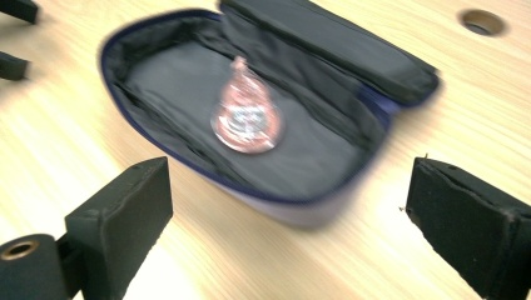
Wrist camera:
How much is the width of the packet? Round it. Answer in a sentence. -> A grasp on the packet requires a jaw opening of about 0.05m.
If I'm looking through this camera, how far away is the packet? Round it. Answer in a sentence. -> From the lens, the packet is about 0.22m away.
